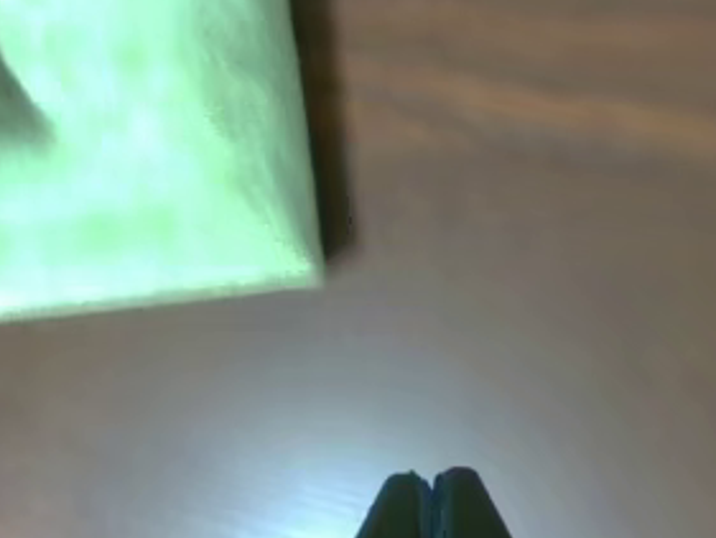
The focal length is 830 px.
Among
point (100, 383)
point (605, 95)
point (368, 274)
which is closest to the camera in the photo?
point (605, 95)

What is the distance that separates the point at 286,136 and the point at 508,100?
0.233 ft

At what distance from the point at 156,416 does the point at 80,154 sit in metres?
0.097

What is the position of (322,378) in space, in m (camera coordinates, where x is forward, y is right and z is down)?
(0.279, -0.011, 0.036)

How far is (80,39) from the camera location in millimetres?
264

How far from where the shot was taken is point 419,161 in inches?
10.59

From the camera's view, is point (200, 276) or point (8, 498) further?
point (8, 498)

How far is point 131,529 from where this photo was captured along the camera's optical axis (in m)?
0.306

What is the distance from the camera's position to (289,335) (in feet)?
0.934

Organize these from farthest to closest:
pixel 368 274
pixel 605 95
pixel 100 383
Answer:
pixel 100 383, pixel 368 274, pixel 605 95

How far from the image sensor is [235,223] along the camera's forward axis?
10.06 inches

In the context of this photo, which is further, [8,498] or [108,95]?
[8,498]

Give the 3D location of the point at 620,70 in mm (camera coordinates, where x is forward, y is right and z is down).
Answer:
(245, 80, -61)

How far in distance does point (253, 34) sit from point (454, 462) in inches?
5.83

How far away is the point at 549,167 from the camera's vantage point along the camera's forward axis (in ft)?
0.827

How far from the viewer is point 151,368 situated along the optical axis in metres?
0.305

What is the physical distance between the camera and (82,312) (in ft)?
1.045

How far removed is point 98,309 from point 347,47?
0.134 m

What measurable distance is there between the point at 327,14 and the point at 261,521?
0.174 m

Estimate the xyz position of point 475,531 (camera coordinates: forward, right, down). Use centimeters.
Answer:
(7.7, 1.1, 2.4)

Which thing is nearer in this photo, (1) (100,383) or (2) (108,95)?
(2) (108,95)

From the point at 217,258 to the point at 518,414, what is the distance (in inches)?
4.09

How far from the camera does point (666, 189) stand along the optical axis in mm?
238
